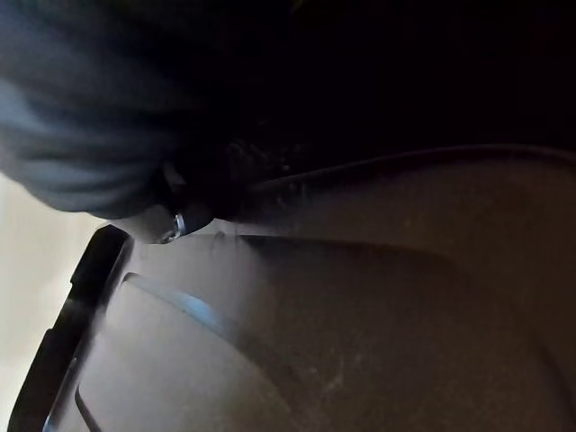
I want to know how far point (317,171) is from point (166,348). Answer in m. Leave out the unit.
0.106
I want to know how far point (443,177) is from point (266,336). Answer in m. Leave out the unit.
0.080
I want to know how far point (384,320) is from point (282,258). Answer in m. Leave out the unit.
0.042
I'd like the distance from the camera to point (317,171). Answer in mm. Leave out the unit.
106
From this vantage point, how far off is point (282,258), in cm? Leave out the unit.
10.9
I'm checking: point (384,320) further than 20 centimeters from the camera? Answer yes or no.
no
